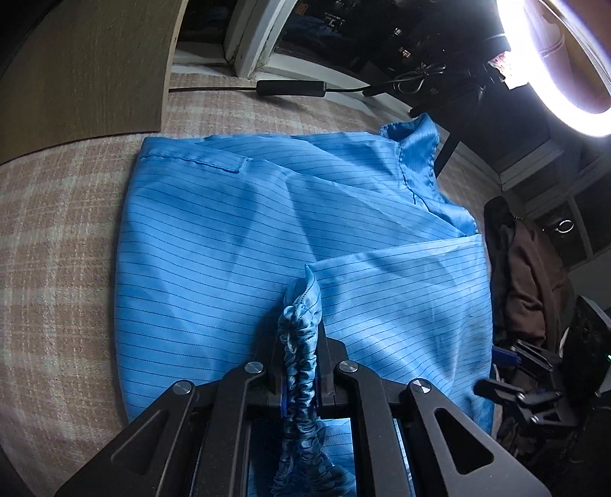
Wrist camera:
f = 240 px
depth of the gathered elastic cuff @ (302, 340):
8.7 cm
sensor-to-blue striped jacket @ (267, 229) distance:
13.5 cm
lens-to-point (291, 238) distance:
13.9 cm
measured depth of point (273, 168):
14.6 cm
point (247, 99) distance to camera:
21.4 cm
